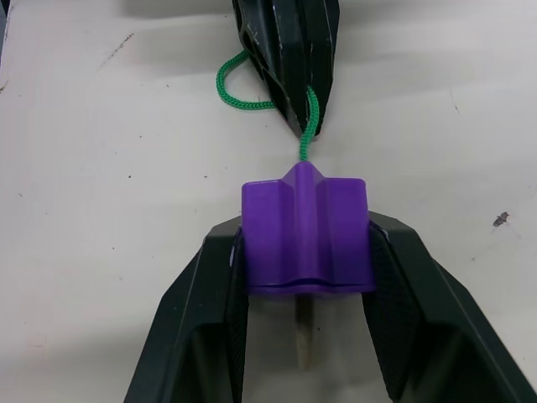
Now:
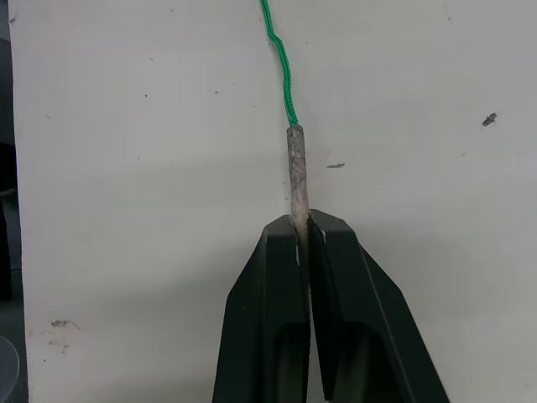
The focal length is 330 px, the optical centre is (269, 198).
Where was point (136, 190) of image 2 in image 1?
[98, 285]
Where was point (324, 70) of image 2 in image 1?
[319, 157]
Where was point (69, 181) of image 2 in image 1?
[25, 270]
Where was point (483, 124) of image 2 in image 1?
[494, 225]
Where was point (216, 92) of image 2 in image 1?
[199, 176]
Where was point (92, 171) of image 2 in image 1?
[53, 260]
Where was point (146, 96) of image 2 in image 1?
[124, 175]
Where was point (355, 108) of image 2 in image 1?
hidden
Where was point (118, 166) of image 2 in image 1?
[83, 255]
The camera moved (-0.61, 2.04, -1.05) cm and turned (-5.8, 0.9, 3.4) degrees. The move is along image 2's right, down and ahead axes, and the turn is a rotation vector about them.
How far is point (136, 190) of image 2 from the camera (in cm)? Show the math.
Same point in image 1: (98, 285)
Lens distortion: small
Without the rotation = (98, 285) rotated by (5.8, -0.9, -3.4) degrees = (100, 261)
Shift in y = 261 − 190 = 71 px
Pixels from centre = 261 − 198 = 63 px
Depth = (focal length × move down − pixels from centre × move ahead) ÷ shift = (330 × 2.04 − 63 × (-1.05)) ÷ 71 = (673.2 − (-66.15)) ÷ 71 = 739.35 ÷ 71 = 10.4 cm
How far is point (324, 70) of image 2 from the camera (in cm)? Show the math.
Same point in image 1: (319, 157)
Lens distortion: small
Without the rotation = (319, 157) rotated by (5.8, -0.9, -3.4) degrees = (311, 120)
Shift in y = 120 − 70 = 50 px
Pixels from centre = 120 − 198 = -78 px
Depth = (focal length × move down − pixels from centre × move ahead) ÷ shift = (330 × 2.04 − (-78) × (-1.05)) ÷ 50 = (673.2 − 81.9) ÷ 50 = 591.3 ÷ 50 = 11.8 cm
